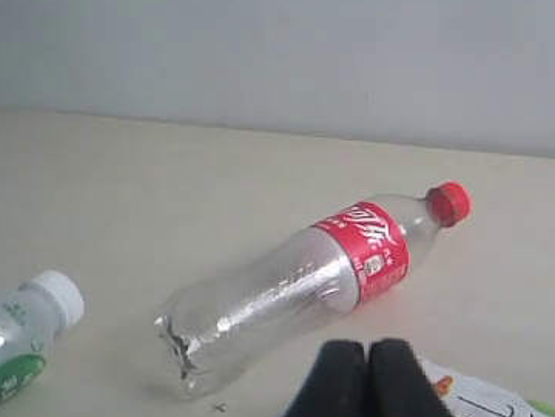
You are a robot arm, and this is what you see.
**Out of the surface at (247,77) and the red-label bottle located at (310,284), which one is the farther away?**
It's the surface at (247,77).

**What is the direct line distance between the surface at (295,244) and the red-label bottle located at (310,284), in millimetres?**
Straight line: 33 millimetres.

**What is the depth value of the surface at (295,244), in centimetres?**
Roughly 50.0 centimetres from the viewpoint.

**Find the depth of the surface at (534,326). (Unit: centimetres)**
I'd estimate 46.7 centimetres.

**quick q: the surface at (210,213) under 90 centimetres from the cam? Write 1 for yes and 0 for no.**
1

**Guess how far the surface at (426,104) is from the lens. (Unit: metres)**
Approximately 0.719 metres.

